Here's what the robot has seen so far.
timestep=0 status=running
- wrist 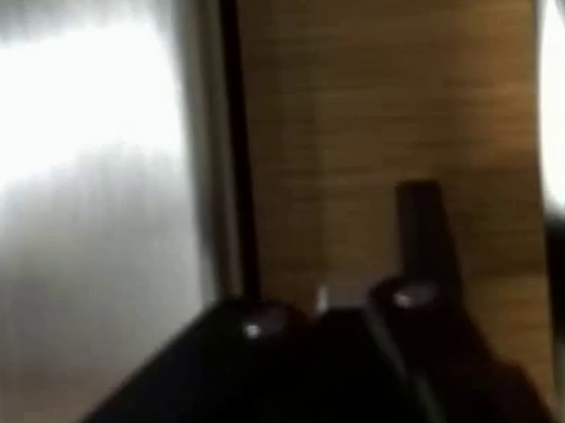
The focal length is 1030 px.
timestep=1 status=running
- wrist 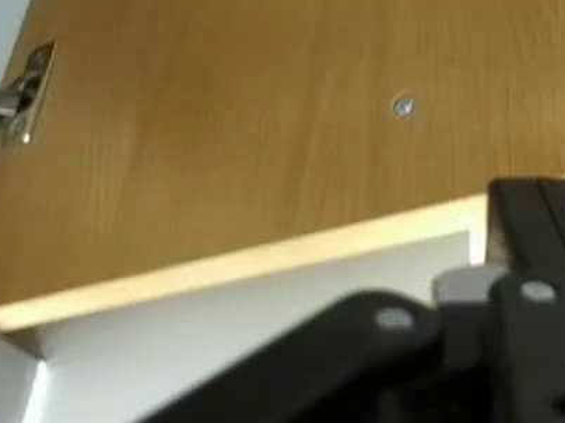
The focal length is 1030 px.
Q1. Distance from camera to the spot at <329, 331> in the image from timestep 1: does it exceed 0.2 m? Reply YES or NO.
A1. NO

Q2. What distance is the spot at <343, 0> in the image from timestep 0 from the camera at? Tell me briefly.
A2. The depth is 0.169 m.

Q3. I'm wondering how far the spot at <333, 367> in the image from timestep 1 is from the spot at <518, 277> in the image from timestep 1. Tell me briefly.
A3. I'd say 0.032 m.

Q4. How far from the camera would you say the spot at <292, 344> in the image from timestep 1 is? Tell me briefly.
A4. It's roughly 0.116 m from the lens.

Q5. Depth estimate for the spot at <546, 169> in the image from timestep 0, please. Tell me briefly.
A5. Around 0.145 m.

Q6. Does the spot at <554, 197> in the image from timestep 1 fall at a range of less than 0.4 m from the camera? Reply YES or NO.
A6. YES

